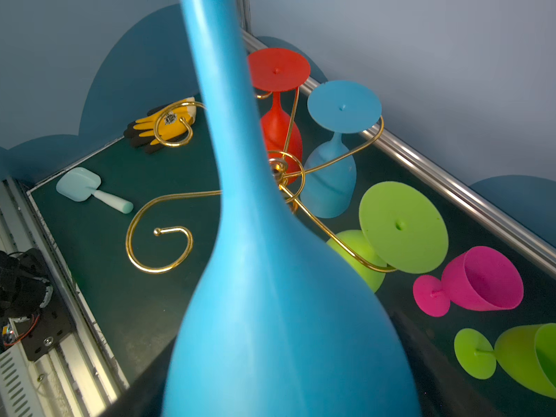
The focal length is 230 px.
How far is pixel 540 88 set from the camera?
32.4 centimetres

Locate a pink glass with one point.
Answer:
[480, 280]

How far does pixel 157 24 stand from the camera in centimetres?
58.6

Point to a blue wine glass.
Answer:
[281,307]

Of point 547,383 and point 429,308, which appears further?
point 429,308

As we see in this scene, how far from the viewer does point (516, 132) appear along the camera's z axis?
38.2 centimetres

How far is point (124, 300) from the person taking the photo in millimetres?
492

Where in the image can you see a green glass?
(552, 360)

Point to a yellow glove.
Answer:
(162, 124)

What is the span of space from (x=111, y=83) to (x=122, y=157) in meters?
0.180

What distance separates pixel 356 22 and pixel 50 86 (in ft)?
2.282

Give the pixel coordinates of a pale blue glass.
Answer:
(332,181)

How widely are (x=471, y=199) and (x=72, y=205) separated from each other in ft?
2.943

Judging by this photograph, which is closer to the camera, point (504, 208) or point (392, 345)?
point (392, 345)

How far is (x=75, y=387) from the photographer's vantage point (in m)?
0.441

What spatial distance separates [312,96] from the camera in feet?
0.793

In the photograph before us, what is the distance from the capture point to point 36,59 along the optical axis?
1.649 feet

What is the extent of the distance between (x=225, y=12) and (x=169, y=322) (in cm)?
52.4

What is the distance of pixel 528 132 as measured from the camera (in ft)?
1.210

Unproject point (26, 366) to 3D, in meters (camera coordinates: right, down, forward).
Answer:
(-0.427, 0.251, 0.452)

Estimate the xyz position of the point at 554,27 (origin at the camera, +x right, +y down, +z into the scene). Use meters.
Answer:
(0.377, -0.229, 0.277)

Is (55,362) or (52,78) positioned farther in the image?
(52,78)
